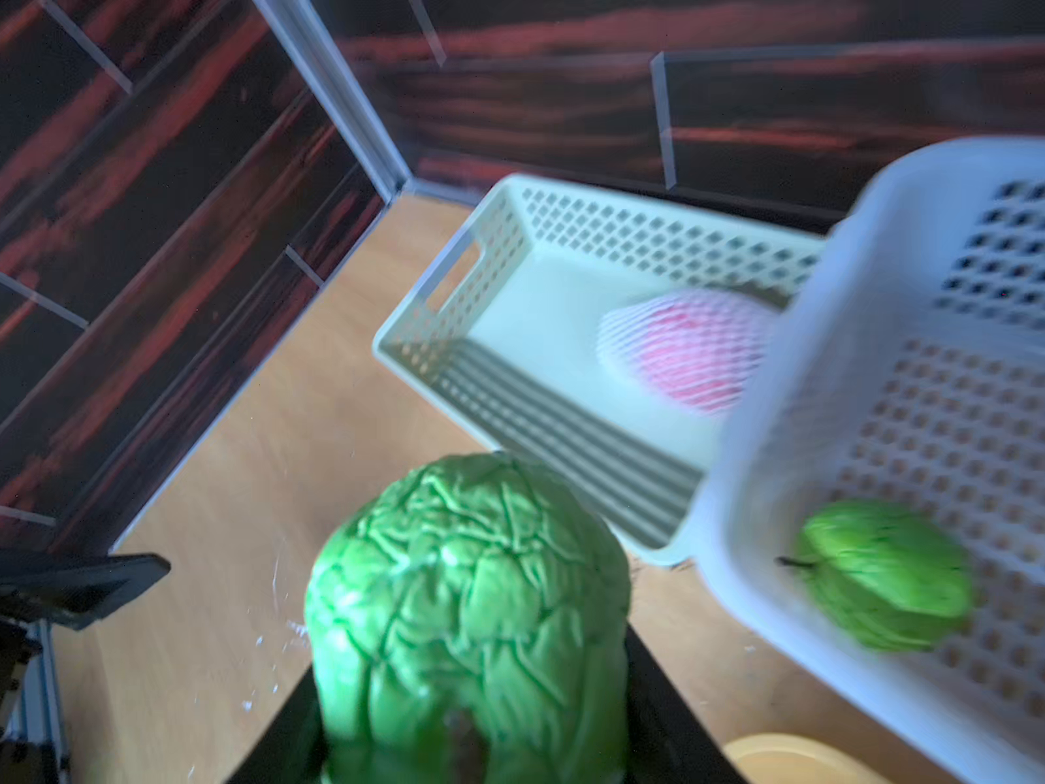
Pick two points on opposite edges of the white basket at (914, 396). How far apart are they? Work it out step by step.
True size: about 25.2 cm
Edges: (891, 166), (891, 728)
Apparent size = 728 - 166 = 562 px
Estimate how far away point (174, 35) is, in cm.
48.6
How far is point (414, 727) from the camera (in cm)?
6.1
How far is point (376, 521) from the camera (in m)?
0.077
